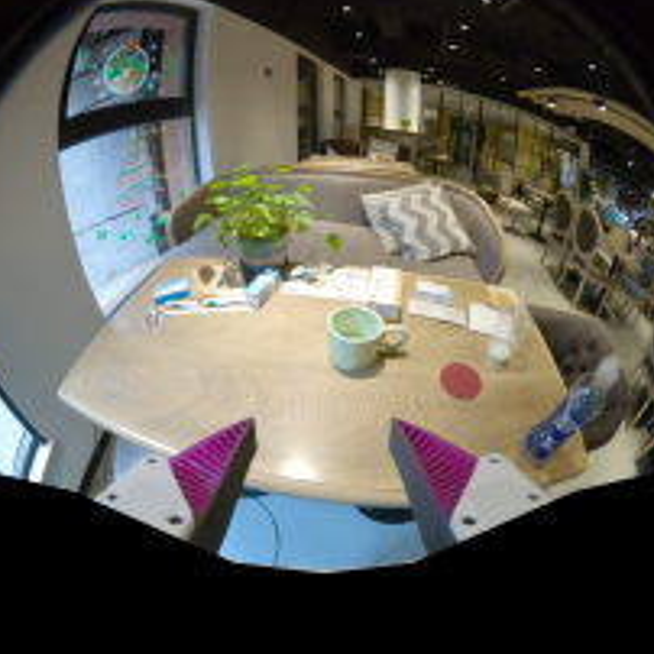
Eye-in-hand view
What distance is the point at (169,448) from the camera at? I need it in centimetres. Answer in a sentence.
=> The point at (169,448) is at a depth of 38 centimeters.
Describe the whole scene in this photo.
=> A gripper with two fingers reaches toward a table in what looks like a café or lounge. A mug, a potted plant, a bottle, a round red disc and various small items sit on the tabletop. Behind it are a curved sofa, more seating and a window on the left.
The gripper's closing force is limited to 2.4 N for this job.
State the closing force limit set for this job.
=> The closing force limit is 2.4 N.
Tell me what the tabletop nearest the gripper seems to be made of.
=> It seems to be made of wood or a wood-grain laminate.
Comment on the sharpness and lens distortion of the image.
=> Slightly blurry, with strong fisheye distortion.
Which is at a greater distance from the camera, the leafy green plant @ (260,208) or the light wooden table @ (254,393)? Answer in a sentence.
=> Of the leafy green plant @ (260,208) and the light wooden table @ (254,393), the one with the larger depth is the leafy green plant.
Which of the small red coaster @ (461,380) or the patterned cushion @ (419,218) is the shorter distance from the camera? Answer in a sentence.
=> Between the small red coaster @ (461,380) and the patterned cushion @ (419,218), the one that comes first in depth is the small red coaster.
